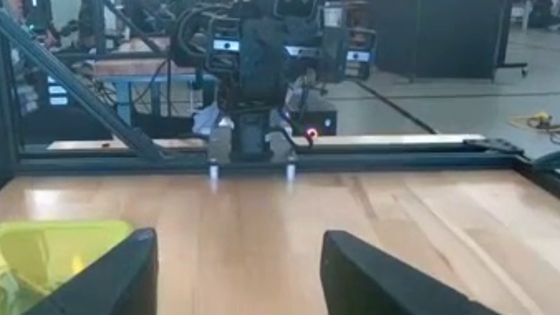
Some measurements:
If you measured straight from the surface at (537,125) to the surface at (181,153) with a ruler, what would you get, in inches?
154.6 inches.

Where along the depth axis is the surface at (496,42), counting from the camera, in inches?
200.9 inches.

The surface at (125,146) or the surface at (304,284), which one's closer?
The surface at (304,284).

